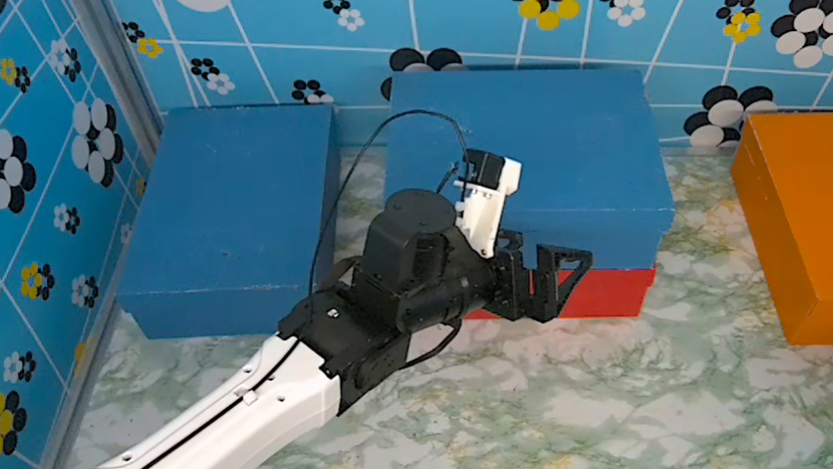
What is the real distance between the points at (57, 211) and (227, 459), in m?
0.66
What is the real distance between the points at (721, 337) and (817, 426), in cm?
15.7
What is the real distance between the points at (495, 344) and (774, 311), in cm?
39.4
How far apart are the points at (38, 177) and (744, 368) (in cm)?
94.3
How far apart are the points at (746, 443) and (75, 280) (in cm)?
92.1
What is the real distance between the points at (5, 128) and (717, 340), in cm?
93.4
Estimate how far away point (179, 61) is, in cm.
114.0
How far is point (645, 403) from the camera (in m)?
0.95
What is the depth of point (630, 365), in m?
0.98
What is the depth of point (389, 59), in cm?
114.3
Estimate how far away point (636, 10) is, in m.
1.07
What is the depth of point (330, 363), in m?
0.53
